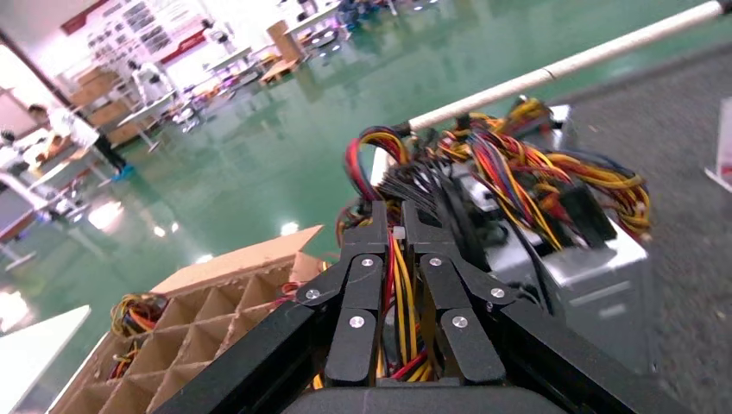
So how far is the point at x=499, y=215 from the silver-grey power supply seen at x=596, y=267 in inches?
Roughly 3.7 inches.

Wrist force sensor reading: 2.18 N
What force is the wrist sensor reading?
2.18 N

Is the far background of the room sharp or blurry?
The far background looks blurry.

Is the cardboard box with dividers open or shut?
The cardboard box is open.

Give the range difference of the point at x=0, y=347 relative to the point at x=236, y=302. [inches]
Roughly 34.1 inches.

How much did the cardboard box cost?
Can't tell from the photo.

